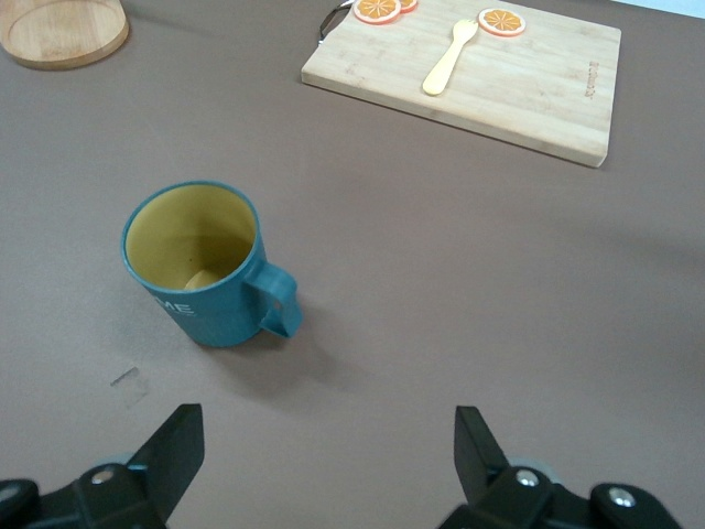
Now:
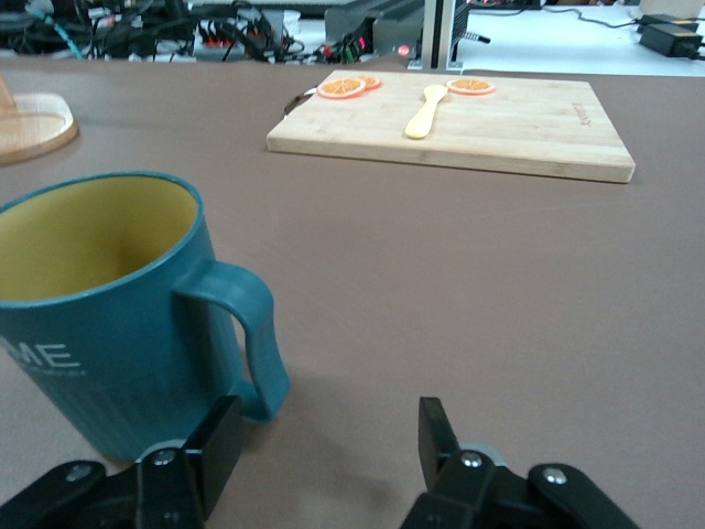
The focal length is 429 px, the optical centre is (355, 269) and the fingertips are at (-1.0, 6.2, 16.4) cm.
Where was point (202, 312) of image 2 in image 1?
[256, 292]
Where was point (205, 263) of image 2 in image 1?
[260, 263]
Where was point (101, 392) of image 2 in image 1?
[200, 319]
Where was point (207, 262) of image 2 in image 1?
[261, 262]
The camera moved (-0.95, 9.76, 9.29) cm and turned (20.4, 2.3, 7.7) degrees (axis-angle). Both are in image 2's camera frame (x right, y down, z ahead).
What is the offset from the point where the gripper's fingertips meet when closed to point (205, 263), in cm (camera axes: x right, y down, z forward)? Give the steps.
In image 1: (260, 263)
Lens distortion: small
With the camera's turn undone = (260, 263) rotated by (-20.4, -2.3, -7.7) degrees = (245, 438)
Disparity in y = 438 - 263 = 175 px
Pixels from centre = 438 - 269 = 169 px
Depth = (focal length · move down - pixels from centre · move ahead) / disparity = (429 · 9.76 - 169 · 9.29) / 175 = (4187.04 - 1570.01) / 175 = 2617.03 / 175 = 15.0 cm
Right of the camera = (x - centre x) · depth / focal length = (205 - 355) · 15.0 / 429 = -5.2 cm
Down from the camera = (y - centre y) · depth / focal length = (263 - 269) · 15.0 / 429 = -0.2 cm
From the fingertips = (right, down, depth) - fingertips = (-5.2, -0.2, 15.0) - (-1.0, 6.2, 16.4) = (-4.2, -6.4, -1.4) cm
Between the fingers? no
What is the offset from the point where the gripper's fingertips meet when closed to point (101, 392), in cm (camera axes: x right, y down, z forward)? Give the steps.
In image 1: (200, 319)
Lens distortion: small
With the camera's turn undone = (200, 319) rotated by (-20.4, -2.3, -7.7) degrees = (180, 516)
Disparity in y = 516 - 392 = 124 px
Pixels from centre = 516 - 269 = 247 px
Depth = (focal length · move down - pixels from centre · move ahead) / disparity = (429 · 9.76 - 247 · 9.29) / 124 = (4187.04 - 2294.63) / 124 = 1892.41 / 124 = 15.3 cm
Right of the camera ≈ -9.2 cm
Down from the camera ≈ 4.5 cm
From the fingertips = (right, down, depth) - fingertips = (-9.2, 4.5, 15.3) - (-1.0, 6.2, 16.4) = (-8.2, -1.7, -1.1) cm
Between the fingers? no
